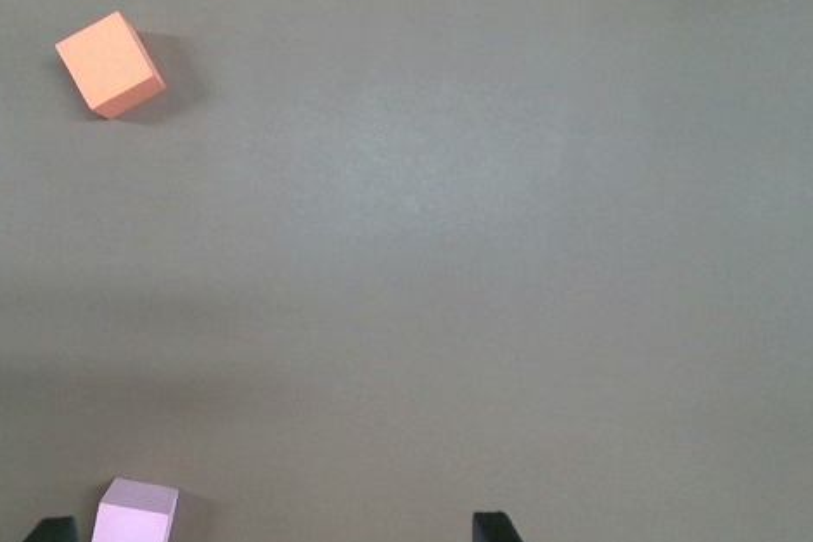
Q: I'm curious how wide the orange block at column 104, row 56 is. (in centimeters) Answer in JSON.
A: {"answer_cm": 6.5}
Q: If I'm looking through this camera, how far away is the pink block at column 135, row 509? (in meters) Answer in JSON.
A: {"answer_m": 0.598}
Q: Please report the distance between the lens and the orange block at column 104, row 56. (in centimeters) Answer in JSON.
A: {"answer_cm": 55.1}
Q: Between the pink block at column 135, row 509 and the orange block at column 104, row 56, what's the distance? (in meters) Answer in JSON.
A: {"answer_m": 0.394}
